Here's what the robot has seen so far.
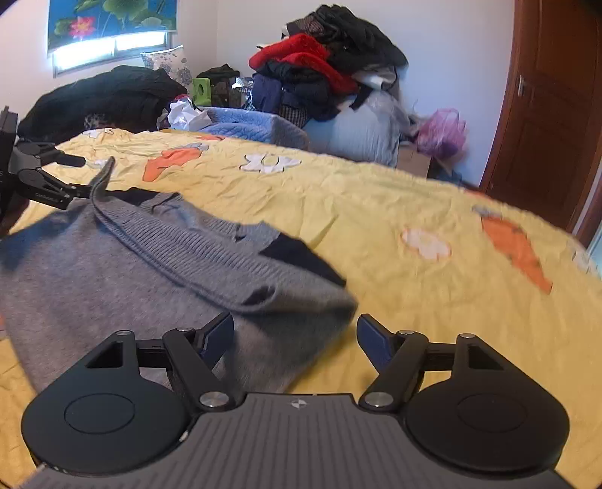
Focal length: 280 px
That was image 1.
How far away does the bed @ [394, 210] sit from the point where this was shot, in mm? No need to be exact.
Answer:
Around 359 mm
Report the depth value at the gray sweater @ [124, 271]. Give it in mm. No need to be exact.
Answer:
Around 225 mm
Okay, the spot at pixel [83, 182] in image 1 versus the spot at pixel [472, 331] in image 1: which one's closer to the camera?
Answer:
The spot at pixel [472, 331] in image 1
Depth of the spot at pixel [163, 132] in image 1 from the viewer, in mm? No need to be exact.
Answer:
Around 687 mm
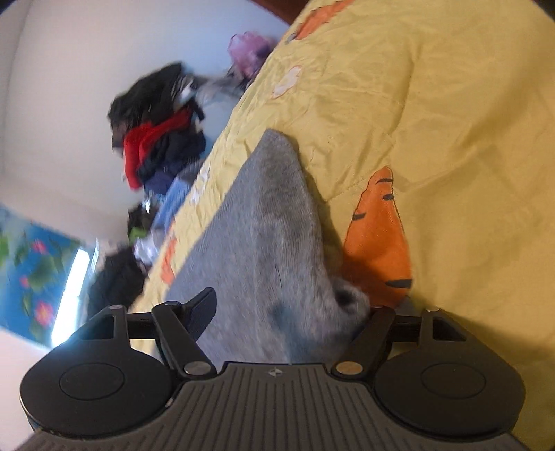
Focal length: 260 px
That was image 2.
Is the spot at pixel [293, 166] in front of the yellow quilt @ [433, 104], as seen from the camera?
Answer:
No
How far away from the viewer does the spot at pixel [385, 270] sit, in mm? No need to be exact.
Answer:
Around 126 mm
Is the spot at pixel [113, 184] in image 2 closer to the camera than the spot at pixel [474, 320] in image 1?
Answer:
No
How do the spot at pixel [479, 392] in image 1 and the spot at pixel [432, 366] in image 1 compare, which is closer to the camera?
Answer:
The spot at pixel [479, 392] in image 1
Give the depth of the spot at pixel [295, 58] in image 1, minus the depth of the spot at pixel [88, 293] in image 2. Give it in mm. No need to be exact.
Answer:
349 mm
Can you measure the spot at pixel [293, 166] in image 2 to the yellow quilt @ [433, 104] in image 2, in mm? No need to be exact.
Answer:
Around 124 mm
